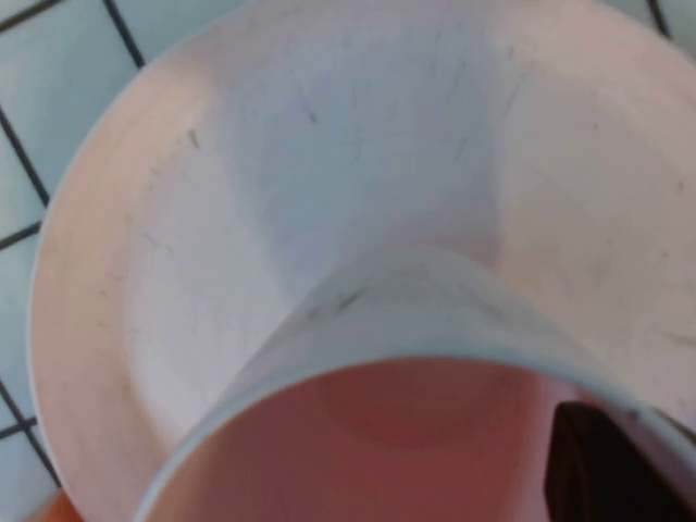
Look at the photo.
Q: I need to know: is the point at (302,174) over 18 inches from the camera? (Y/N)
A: N.
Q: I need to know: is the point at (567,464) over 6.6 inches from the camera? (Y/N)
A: N.
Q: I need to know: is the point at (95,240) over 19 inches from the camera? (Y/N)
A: N.
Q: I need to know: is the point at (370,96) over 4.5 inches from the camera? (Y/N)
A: Y.
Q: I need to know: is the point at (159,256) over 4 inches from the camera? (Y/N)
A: Y.
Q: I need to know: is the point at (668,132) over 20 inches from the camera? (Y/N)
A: N.
